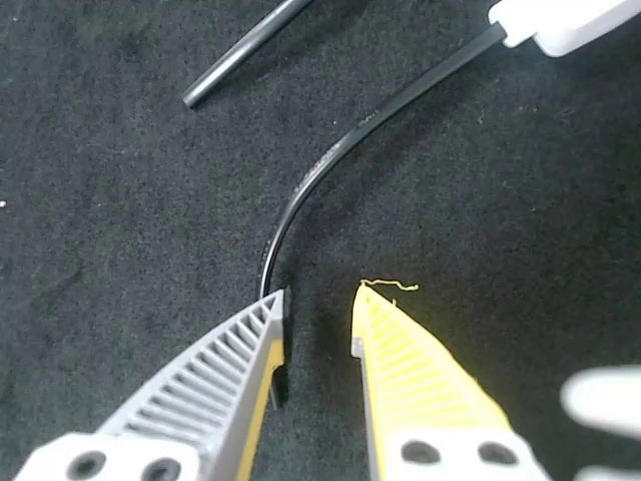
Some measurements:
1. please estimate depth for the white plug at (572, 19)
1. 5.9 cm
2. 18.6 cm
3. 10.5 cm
3
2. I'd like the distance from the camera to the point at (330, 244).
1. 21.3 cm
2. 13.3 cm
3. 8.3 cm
2
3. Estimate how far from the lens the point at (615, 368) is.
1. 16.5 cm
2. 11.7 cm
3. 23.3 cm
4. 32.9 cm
2
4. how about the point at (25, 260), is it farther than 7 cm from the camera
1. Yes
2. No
1
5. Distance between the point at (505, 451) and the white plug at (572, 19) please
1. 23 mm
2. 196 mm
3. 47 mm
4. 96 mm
4
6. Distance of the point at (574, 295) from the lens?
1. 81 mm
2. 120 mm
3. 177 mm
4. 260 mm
2
